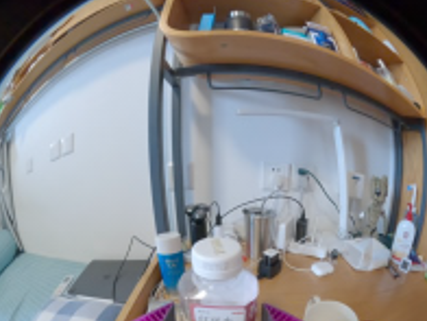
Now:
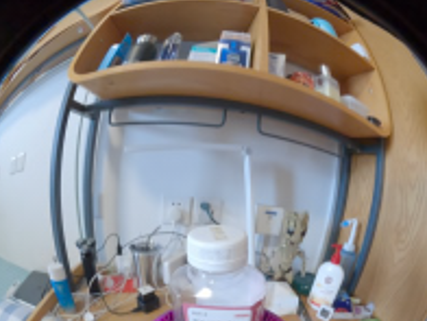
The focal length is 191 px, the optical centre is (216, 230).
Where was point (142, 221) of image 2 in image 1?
[241, 189]
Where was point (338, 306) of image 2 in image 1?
[413, 259]
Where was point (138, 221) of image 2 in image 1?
[236, 189]
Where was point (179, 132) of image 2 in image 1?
[270, 102]
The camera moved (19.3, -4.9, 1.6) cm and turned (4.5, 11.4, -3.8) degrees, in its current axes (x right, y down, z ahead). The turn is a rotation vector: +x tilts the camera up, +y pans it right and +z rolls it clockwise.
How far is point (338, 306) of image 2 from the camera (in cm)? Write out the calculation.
In image 1: (413, 259)
Lens distortion: too large to triangulate
Estimated depth: about 41.8 cm
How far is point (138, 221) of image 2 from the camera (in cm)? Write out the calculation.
In image 1: (236, 189)
Lens distortion: too large to triangulate
Estimated depth: about 54.9 cm
